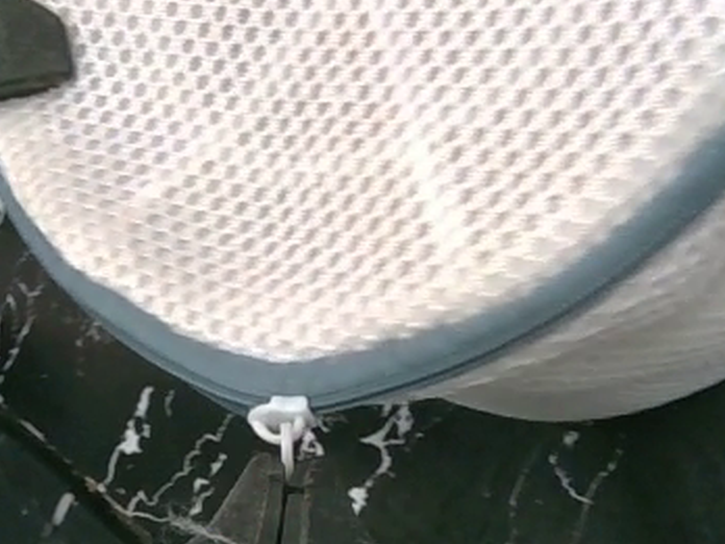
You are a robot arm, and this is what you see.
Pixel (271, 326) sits 0.148 metres from the camera.
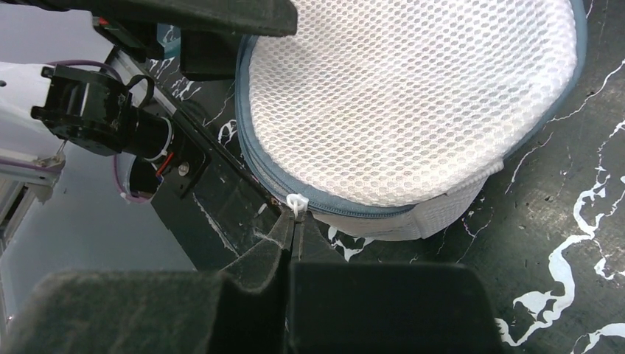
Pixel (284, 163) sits 0.149 metres from the camera.
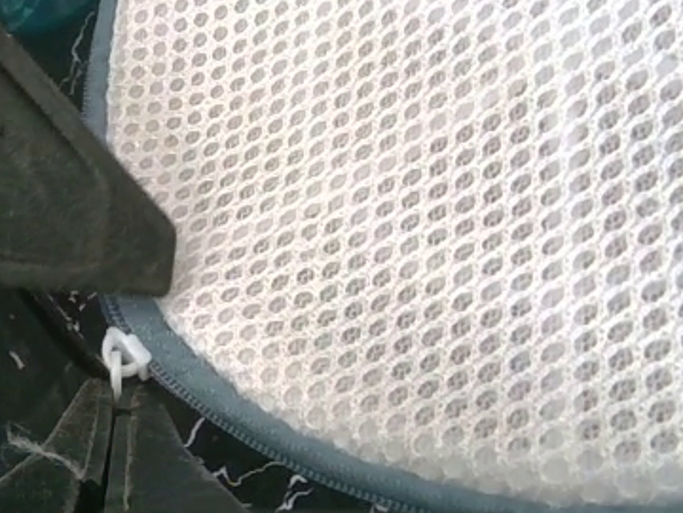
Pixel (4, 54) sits 0.117 metres from the camera.
